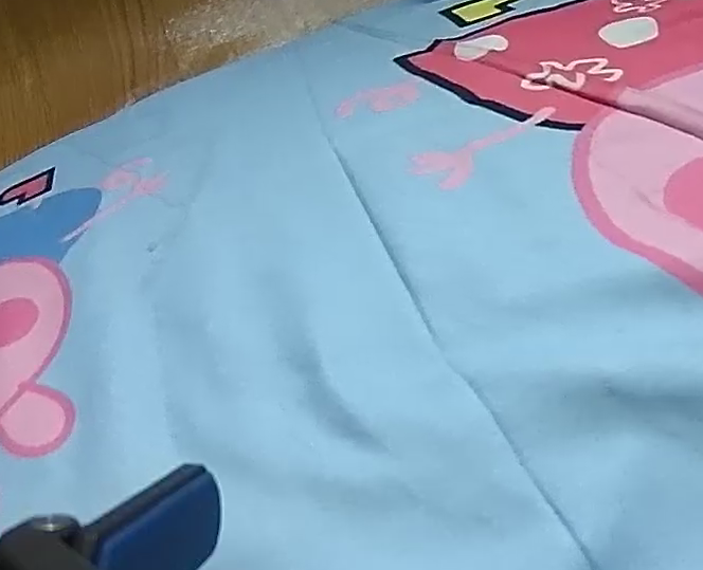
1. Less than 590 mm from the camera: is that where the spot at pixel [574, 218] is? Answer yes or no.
Yes.
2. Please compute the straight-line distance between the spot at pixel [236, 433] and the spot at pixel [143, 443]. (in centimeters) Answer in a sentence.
The spot at pixel [143, 443] lies at a distance from the spot at pixel [236, 433] of about 3.1 cm.
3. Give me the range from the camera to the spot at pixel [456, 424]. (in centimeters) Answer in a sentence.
The estimated depth of the spot at pixel [456, 424] from the camera is 19.4 cm.
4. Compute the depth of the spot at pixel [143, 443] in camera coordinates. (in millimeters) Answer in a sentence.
The spot at pixel [143, 443] sits 223 mm from the camera.
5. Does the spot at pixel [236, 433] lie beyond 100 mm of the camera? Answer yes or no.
Yes.
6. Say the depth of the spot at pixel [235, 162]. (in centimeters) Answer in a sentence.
In this image, the depth of the spot at pixel [235, 162] is roughly 34.2 cm.
